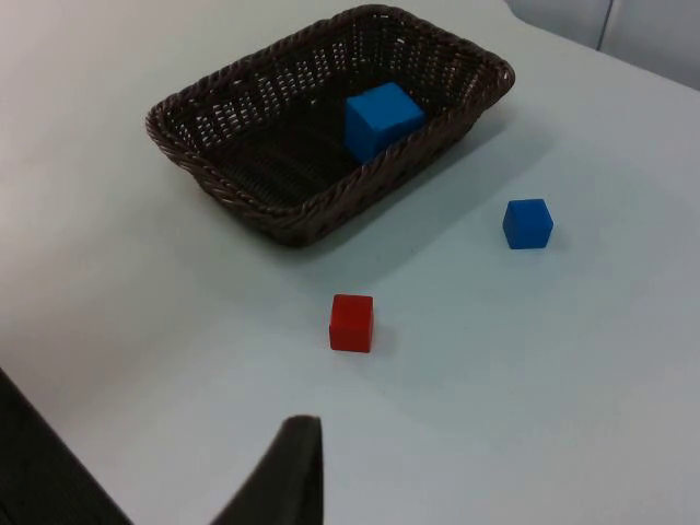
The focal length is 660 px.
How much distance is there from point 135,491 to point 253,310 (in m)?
0.154

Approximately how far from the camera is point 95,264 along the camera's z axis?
53.7cm

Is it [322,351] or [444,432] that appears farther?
[322,351]

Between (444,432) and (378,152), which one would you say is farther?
(378,152)

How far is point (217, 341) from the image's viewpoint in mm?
486

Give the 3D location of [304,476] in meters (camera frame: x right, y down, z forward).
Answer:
(-0.006, 0.027, 0.091)

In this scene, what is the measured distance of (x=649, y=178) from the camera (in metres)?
0.607

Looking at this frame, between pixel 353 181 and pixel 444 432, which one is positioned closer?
pixel 444 432

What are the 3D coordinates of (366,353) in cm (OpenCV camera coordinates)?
(1.3, 5.2, 47.8)

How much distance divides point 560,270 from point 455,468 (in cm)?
19.6

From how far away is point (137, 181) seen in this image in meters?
0.604

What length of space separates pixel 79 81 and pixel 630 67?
0.591 metres

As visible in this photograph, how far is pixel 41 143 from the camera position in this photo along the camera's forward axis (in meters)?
0.641

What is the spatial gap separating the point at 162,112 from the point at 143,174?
0.074 metres

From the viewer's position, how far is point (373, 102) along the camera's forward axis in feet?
1.875

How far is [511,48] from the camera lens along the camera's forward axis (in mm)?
757

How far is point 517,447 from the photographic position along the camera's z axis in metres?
0.429
